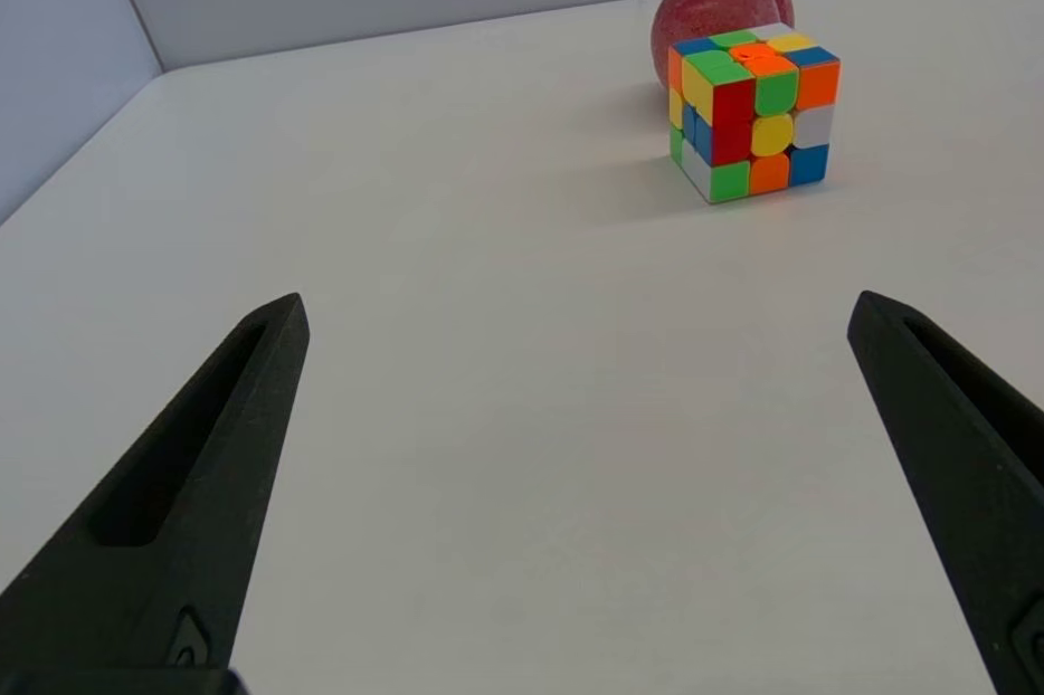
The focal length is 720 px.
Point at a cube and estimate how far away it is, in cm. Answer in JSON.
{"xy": [753, 77], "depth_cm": 29.3}
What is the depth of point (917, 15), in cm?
46.2
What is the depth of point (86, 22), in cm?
52.0
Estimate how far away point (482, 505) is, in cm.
21.8
